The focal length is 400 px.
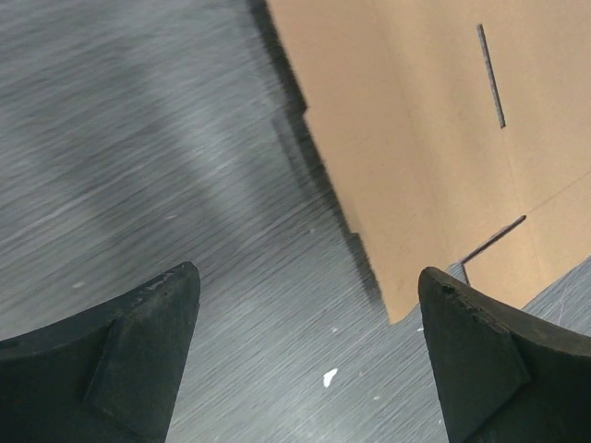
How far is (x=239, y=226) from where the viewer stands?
0.594 feet

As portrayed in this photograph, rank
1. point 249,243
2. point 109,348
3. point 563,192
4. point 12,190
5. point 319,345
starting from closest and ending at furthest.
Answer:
1. point 109,348
2. point 12,190
3. point 249,243
4. point 319,345
5. point 563,192

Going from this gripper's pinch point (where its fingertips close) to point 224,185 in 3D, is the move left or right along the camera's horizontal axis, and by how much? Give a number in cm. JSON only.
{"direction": "left", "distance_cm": 3.5}

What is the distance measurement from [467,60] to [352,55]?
73mm

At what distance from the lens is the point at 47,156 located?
0.150 meters

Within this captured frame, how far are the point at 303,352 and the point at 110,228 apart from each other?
0.110 meters

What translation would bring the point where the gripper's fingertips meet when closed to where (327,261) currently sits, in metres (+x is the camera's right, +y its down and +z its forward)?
(0.012, 0.001, 0.052)

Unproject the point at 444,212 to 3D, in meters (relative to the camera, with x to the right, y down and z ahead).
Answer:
(0.085, -0.005, 0.224)

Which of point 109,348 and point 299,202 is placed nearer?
point 109,348

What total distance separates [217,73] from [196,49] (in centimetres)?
1.2

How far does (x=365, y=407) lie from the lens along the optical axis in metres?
0.227

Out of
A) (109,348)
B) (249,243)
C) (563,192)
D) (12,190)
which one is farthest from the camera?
(563,192)

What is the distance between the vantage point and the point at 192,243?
17.5cm

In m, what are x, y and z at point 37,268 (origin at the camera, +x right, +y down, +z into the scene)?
(-0.098, 0.018, 0.154)

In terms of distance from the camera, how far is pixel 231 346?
189 mm

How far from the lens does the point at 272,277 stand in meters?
0.192

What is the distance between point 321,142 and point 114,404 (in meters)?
0.135

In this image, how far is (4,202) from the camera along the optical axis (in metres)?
0.147

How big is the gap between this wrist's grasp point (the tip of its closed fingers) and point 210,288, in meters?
0.054

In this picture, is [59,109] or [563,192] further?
[563,192]

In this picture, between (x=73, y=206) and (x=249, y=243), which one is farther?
(x=249, y=243)

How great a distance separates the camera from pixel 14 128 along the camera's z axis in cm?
14.5

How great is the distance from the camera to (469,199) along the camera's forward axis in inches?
9.06

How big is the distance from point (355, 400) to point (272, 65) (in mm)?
181

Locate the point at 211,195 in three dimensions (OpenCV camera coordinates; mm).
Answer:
(-36, -11, 174)

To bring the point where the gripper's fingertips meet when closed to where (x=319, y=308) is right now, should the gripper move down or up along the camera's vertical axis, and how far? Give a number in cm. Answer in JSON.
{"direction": "down", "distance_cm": 2.6}

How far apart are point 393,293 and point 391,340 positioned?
1.45 inches
